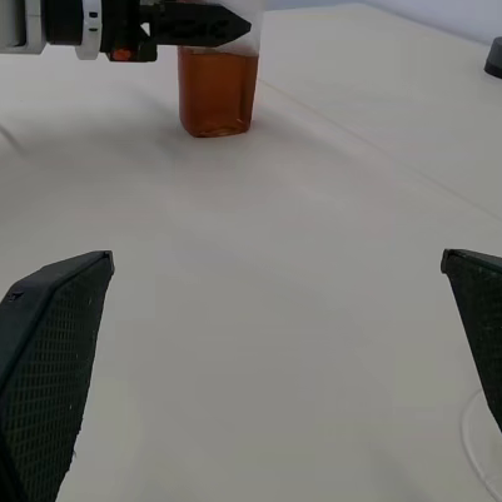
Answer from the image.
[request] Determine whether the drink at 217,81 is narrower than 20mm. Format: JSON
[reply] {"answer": false}
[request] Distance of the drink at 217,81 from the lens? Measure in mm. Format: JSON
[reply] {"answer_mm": 369}
